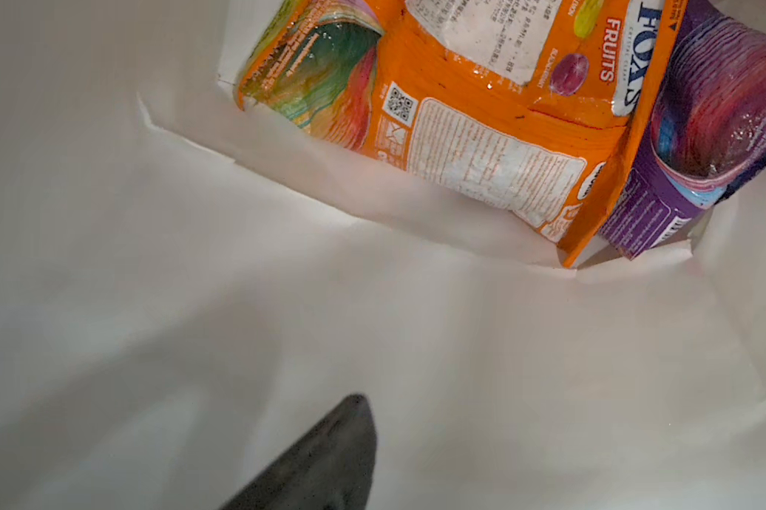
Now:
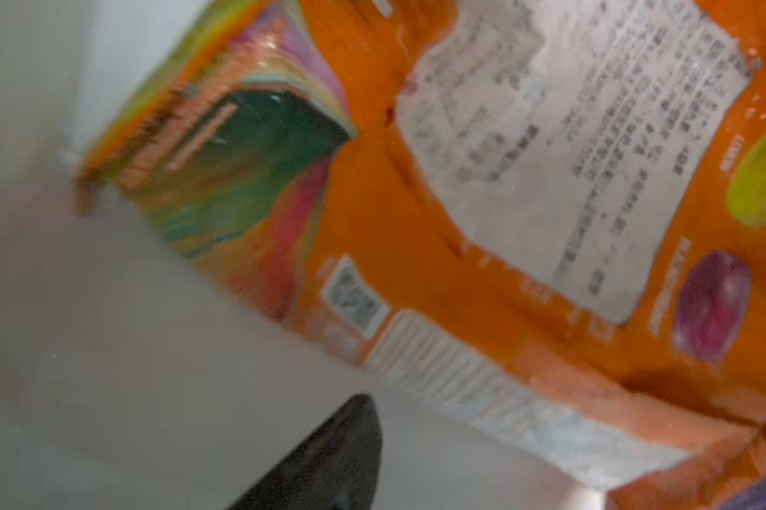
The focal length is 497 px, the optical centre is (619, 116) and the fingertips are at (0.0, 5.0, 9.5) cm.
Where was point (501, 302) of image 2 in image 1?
[467, 80]
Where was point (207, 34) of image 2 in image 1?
out of view
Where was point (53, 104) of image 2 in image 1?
[210, 56]
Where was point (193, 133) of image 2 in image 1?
[297, 53]
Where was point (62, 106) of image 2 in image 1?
[213, 58]
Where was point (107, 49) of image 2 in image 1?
[235, 24]
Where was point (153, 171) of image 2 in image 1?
[278, 78]
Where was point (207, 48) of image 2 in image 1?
[301, 3]
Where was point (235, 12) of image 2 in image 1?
out of view
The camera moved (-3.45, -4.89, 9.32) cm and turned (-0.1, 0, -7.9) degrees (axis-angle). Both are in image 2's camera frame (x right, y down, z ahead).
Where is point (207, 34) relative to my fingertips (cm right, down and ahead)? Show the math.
Match in image 1: out of view, so can't triangulate
Estimated depth ≈ 11.0 cm
Right of the camera = (x - centre x) × depth / focal length = (207 - 619) × 11.0 / 497 = -9.1 cm
Down from the camera = (y - centre y) × depth / focal length = (34 - 116) × 11.0 / 497 = -1.8 cm
From the fingertips = (right, down, depth) - fingertips = (-9.1, -1.8, 11.0) - (0.0, 5.0, 9.5) = (-9.1, -6.8, 1.5) cm
Between the fingers? no
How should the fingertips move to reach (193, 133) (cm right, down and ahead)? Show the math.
Match in image 1: (297, 53)
Lens distortion: small
Corrected for the turn = (297, 53) rotated by (0.1, 0, 7.9) degrees = (309, 8)
Parallax in y = 8 - 133 = -125 px
Pixels from centre = 8 - 116 = -108 px
Depth = (focal length × move down - pixels from centre × move ahead) / parallax = (497 × (-4.89) - (-108) × 9.32) / (-125) = (-2430.33 - (-1006.56)) / (-125) = -1423.77 / (-125) = 11.4 cm
Right of the camera = (x - centre x) × depth / focal length = (193 - 619) × 11.4 / 497 = -9.8 cm
Down from the camera = (y - centre y) × depth / focal length = (133 - 116) × 11.4 / 497 = 0.4 cm
From the fingertips = (right, down, depth) - fingertips = (-9.8, 0.4, 11.4) - (0.0, 5.0, 9.5) = (-9.8, -4.6, 1.9) cm
Between the fingers? no
